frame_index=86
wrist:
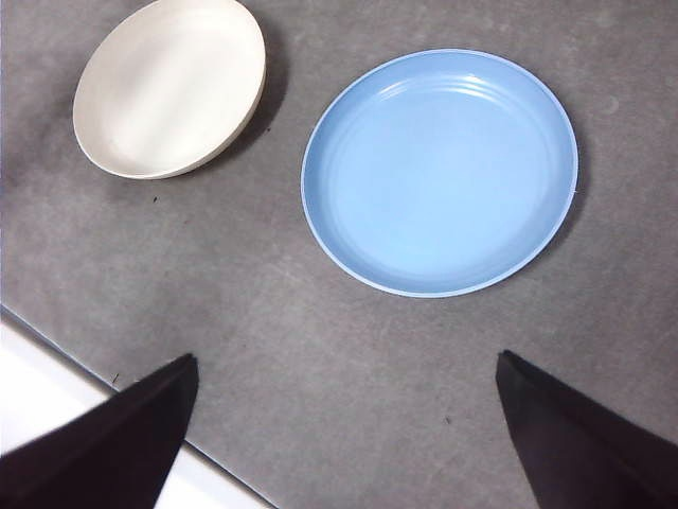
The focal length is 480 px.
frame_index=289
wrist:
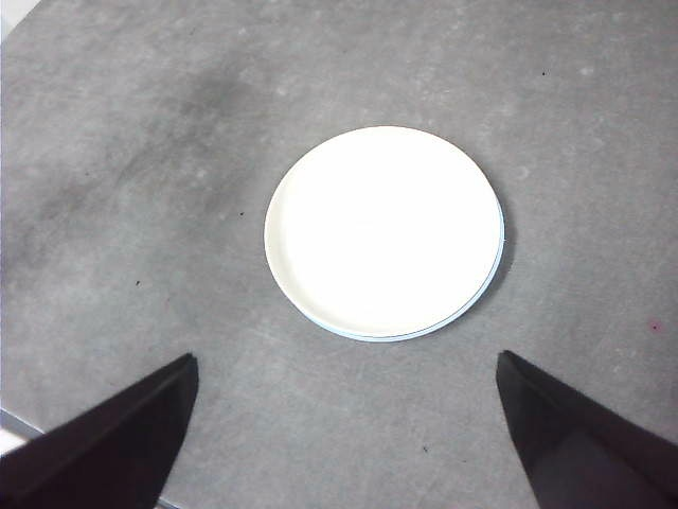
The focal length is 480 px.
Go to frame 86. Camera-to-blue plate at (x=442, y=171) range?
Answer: 14.6 inches
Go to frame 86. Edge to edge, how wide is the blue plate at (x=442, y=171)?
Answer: 7.9 inches
